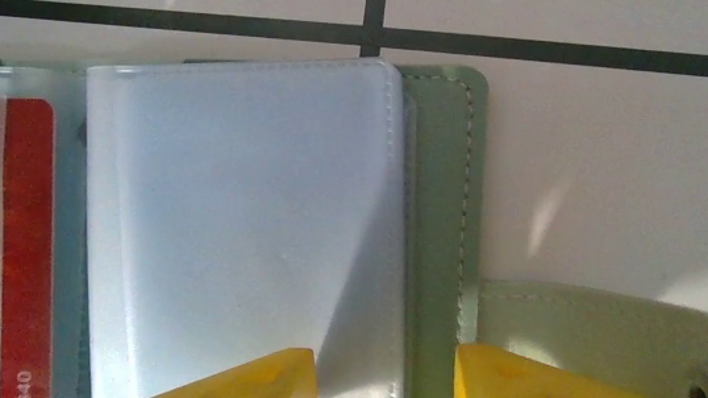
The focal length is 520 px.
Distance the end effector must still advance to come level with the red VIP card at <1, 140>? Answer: About 2.4 cm along the axis.
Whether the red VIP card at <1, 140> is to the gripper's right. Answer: no
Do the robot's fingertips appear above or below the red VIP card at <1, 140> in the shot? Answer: In the shot, the robot's fingertips are below the red VIP card at <1, 140>.
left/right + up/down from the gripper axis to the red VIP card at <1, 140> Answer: Shift 7.4 cm to the left and 3.5 cm up.
